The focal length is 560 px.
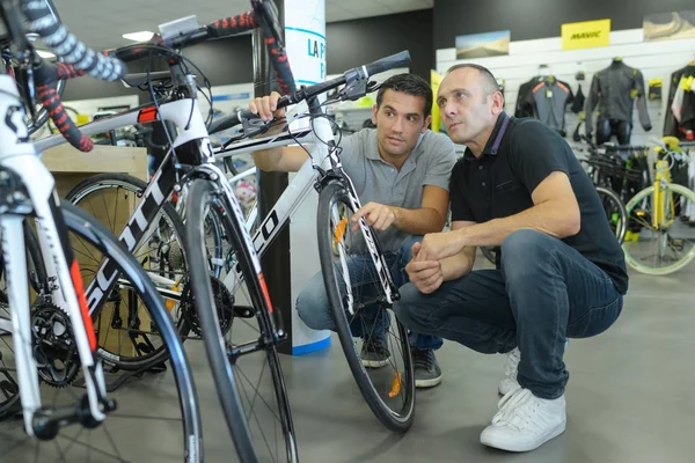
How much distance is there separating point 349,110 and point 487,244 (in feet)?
22.9

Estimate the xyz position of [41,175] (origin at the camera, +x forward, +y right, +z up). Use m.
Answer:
(0.97, -0.53, 0.10)

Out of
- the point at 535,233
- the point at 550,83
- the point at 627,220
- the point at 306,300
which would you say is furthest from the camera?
the point at 550,83

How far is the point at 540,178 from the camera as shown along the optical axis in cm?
155

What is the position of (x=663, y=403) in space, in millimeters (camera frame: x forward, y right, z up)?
(1823, 1029, -561)

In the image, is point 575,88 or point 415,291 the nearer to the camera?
point 415,291

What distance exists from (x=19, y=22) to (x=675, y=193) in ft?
16.4

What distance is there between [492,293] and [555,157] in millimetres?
429

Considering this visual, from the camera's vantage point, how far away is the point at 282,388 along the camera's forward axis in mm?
1275

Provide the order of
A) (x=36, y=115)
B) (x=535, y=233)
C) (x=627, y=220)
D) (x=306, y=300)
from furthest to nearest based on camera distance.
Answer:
(x=627, y=220) > (x=306, y=300) > (x=535, y=233) > (x=36, y=115)

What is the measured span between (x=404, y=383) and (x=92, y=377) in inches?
42.4

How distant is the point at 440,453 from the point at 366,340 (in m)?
0.65

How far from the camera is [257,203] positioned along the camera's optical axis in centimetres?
258

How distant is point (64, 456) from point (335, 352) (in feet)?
3.83

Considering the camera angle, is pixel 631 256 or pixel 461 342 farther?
pixel 631 256

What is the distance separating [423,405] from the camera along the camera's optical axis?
1.84 meters

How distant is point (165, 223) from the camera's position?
6.85 ft

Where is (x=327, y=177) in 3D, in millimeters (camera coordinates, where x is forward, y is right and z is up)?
(1669, -60, 161)

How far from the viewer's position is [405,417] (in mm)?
1638

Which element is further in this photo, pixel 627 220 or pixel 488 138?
pixel 627 220

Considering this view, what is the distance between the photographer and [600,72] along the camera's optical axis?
6.50 m

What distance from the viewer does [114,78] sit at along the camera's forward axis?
1094mm

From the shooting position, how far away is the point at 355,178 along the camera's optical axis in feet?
6.86
